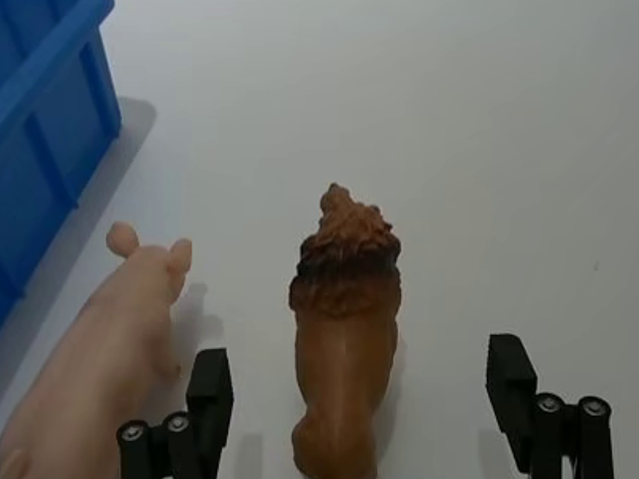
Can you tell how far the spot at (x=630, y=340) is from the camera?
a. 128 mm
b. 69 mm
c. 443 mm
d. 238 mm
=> d.
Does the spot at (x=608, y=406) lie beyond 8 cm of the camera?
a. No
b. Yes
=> b.
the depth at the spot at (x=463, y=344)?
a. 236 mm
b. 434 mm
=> a.
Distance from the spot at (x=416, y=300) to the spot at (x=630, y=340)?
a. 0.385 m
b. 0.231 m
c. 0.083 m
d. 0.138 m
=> c.
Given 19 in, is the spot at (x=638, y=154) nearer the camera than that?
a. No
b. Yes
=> b.
